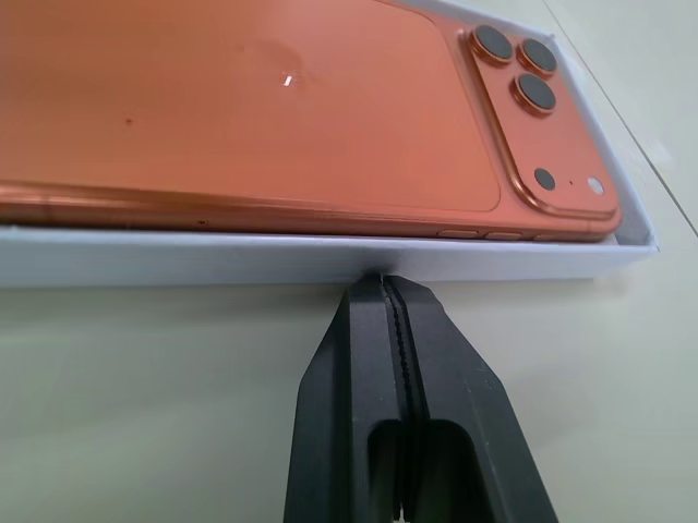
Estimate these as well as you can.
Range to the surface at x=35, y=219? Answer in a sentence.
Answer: The z-distance from the camera to the surface at x=35, y=219 is 0.07 metres.
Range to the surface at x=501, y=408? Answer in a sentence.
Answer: The z-distance from the camera to the surface at x=501, y=408 is 0.06 metres.
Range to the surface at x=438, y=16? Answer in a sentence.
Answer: The z-distance from the camera to the surface at x=438, y=16 is 0.14 metres.
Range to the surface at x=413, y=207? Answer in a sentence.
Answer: The z-distance from the camera to the surface at x=413, y=207 is 0.09 metres.
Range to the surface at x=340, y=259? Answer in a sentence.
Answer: The z-distance from the camera to the surface at x=340, y=259 is 0.09 metres.
